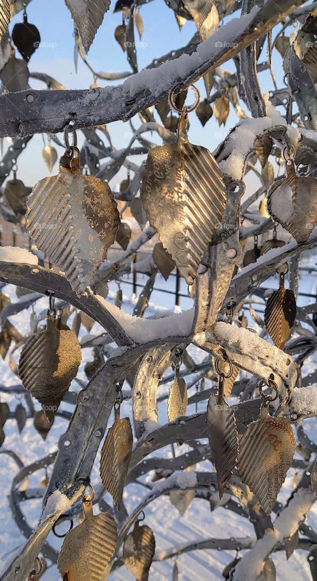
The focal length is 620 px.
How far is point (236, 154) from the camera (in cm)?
40.9
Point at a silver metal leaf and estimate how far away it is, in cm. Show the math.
Location: (221, 440)
Edges: (215, 393), (221, 495)
Size in pixels = sqrt((221 - 215)**2 + (495 - 393)**2) = 102 px
Real size ~ 7.4 cm
Depth = focal length * real size / size in pixels = 620 * 7.4 / 102 = 45.0 cm
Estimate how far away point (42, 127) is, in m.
0.383
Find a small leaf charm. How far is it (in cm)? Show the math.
Location: (184, 199)
Edges: (182, 111), (189, 284)
Size in pixels = sqrt((189 - 182)**2 + (284 - 111)**2) = 173 px
Real size ~ 9.7 cm
Depth = focal length * real size / size in pixels = 620 * 9.7 / 173 = 34.8 cm
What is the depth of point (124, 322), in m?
0.520
